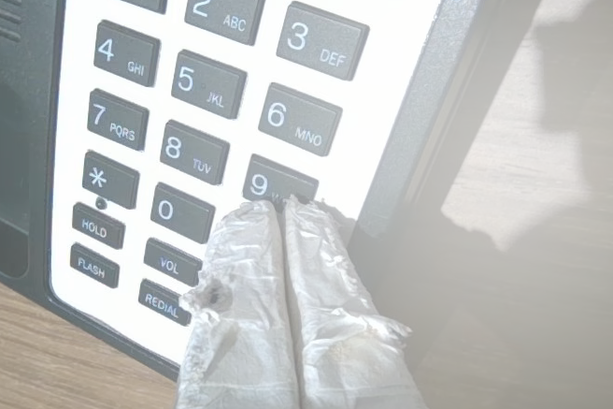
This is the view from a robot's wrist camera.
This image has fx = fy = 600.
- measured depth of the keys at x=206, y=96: 12 centimeters
